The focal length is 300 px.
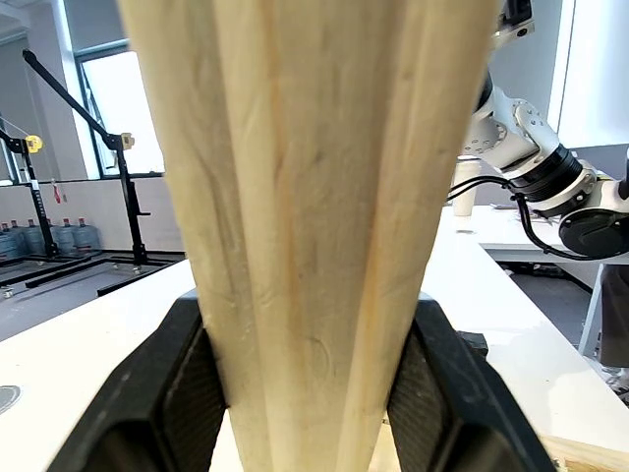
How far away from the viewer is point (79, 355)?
0.365 metres

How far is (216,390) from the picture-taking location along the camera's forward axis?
0.230 feet

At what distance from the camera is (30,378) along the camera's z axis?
0.324m

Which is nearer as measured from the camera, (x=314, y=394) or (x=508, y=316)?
(x=314, y=394)

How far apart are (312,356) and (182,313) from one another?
0.031 m

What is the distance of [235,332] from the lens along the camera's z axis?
2.48 inches

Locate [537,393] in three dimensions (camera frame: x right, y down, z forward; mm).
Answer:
(208, 127, 279)

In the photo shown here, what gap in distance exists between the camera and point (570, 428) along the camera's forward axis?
0.239 meters

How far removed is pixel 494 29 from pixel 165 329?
7.6 cm

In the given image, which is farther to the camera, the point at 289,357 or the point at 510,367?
the point at 510,367

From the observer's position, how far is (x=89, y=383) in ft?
1.034

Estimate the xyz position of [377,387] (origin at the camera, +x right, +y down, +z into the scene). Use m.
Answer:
(0.015, 0.030, 0.070)

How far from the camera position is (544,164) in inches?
12.21

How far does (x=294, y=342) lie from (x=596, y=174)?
41.4 centimetres

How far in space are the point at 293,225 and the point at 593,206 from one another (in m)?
0.407

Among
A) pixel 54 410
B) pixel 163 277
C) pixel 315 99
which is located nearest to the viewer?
pixel 315 99

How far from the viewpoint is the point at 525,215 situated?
357mm

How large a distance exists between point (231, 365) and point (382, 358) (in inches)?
1.34

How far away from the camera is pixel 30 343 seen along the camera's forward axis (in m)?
0.394

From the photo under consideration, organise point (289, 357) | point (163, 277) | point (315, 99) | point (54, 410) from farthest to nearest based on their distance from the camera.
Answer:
point (163, 277)
point (54, 410)
point (289, 357)
point (315, 99)

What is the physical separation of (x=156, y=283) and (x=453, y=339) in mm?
634

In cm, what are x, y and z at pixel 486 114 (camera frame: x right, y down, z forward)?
(16.2, -13.4, 28.0)
